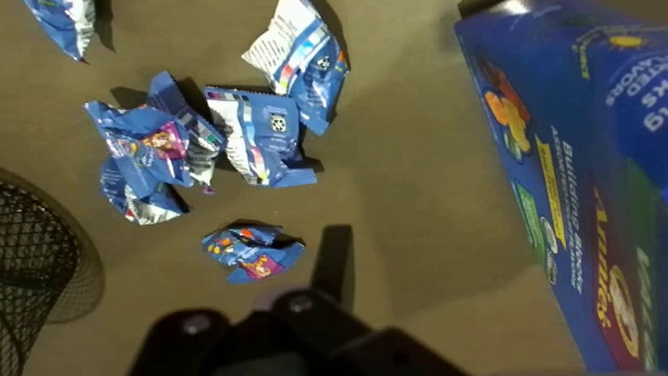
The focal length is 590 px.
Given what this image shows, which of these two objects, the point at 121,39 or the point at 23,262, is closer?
the point at 121,39

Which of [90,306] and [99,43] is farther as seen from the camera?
[90,306]

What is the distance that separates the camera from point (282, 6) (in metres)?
0.359

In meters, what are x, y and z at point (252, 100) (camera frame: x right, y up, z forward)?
(-0.053, 0.059, 0.402)

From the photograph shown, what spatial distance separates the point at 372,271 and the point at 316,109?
0.158 m

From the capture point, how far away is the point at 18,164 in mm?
499

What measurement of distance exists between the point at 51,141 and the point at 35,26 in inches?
3.61

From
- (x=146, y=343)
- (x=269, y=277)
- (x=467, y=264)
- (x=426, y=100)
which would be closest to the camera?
(x=146, y=343)

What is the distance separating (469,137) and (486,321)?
0.173 m

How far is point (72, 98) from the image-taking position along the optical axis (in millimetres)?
451

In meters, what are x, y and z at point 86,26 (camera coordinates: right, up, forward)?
(-0.149, 0.098, 0.380)

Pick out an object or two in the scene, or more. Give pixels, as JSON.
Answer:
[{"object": "box", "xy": [578, 166]}]

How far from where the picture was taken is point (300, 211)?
45.8cm

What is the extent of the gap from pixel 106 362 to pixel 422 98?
44.5 cm

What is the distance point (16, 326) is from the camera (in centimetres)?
47.2

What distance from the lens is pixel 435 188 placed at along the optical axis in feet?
1.374

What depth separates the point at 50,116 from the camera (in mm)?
464

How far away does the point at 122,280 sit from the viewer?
0.550 meters
